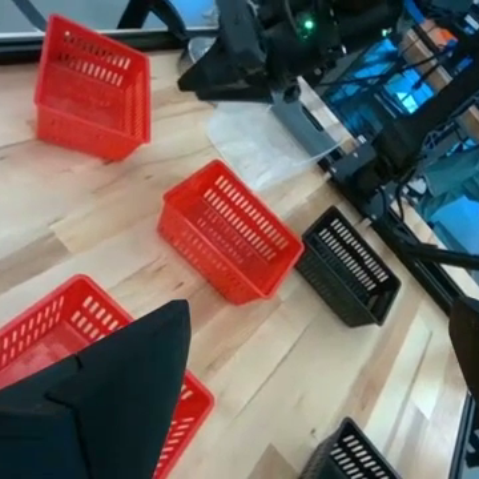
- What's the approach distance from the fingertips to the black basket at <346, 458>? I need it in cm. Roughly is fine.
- It's 25 cm.
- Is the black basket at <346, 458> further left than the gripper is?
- no
